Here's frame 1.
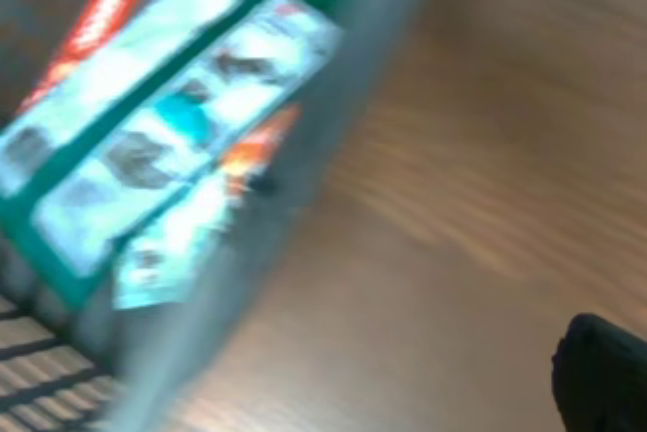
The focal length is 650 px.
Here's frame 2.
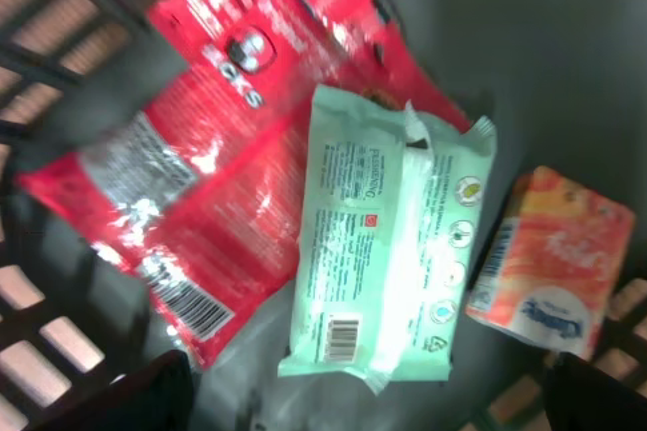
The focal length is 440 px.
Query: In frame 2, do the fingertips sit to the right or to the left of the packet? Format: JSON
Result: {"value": "left"}
